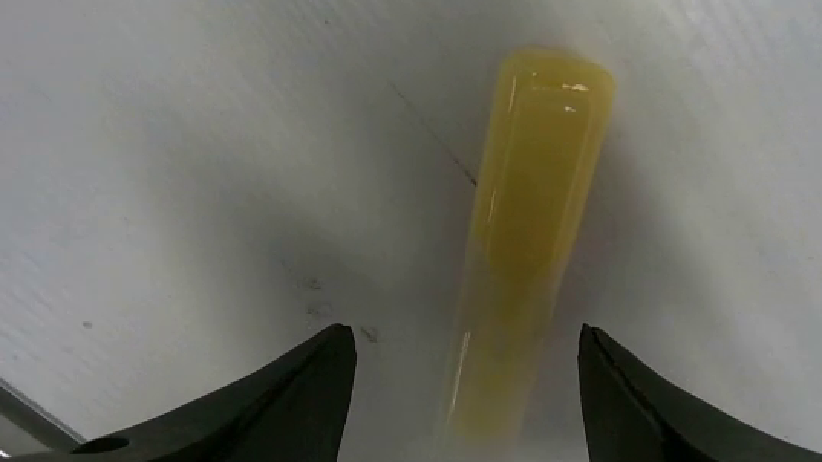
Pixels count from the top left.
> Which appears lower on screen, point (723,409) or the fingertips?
Point (723,409).
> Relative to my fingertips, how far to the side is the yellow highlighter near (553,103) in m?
0.018 m right.
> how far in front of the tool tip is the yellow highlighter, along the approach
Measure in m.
0.018 m.
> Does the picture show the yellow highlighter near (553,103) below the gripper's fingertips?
No.
